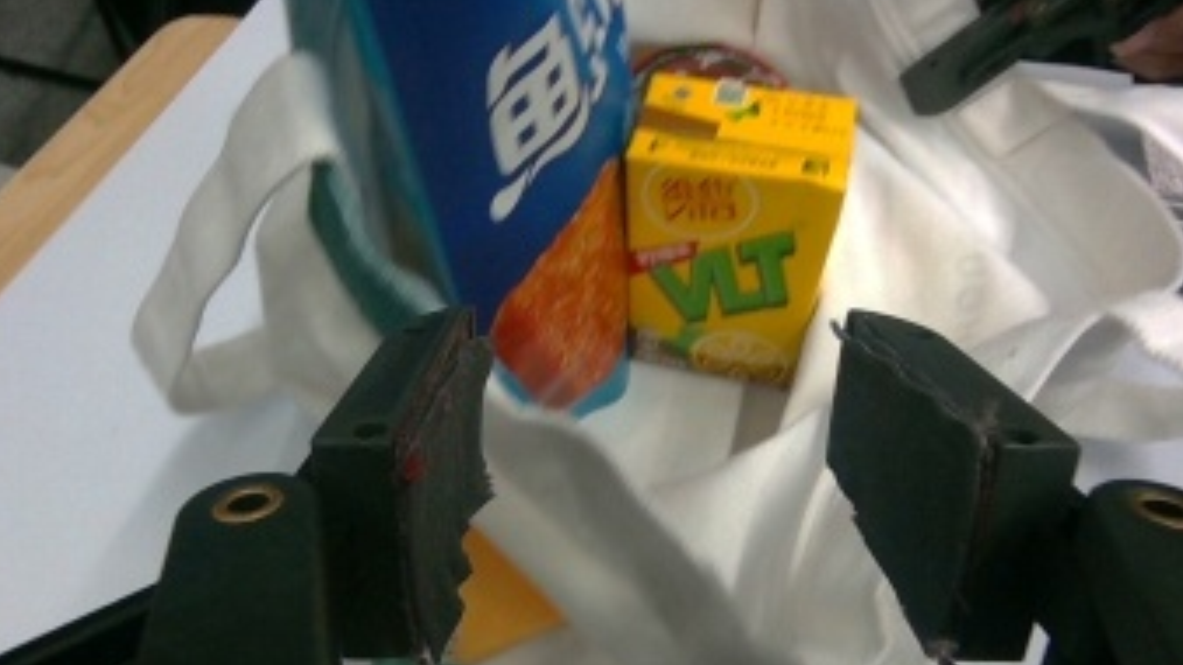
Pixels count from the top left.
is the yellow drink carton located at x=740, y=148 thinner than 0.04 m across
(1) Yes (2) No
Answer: (2) No
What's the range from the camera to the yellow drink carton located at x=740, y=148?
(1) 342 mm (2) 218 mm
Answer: (2) 218 mm
